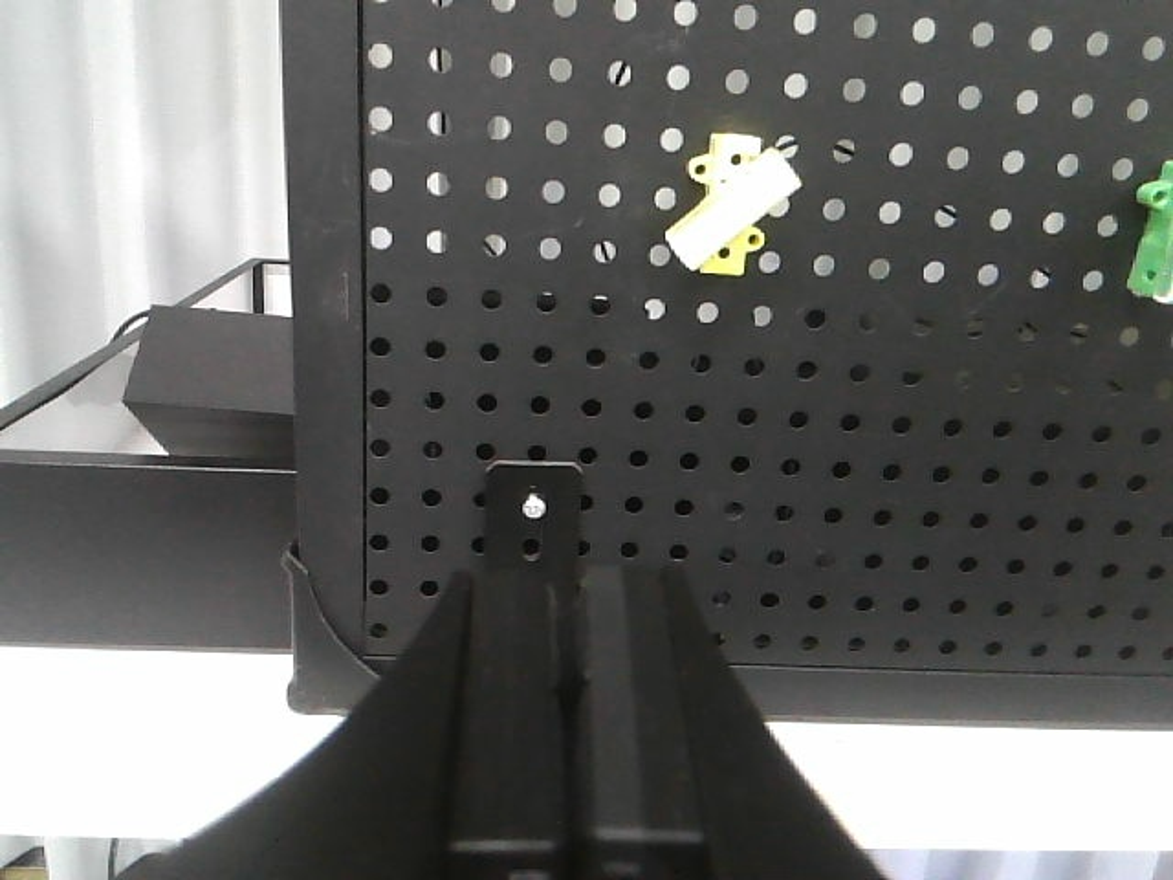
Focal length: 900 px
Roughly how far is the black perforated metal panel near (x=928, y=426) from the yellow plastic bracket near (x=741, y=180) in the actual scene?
10.1 centimeters.
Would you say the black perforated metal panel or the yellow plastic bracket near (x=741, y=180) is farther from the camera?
The black perforated metal panel.
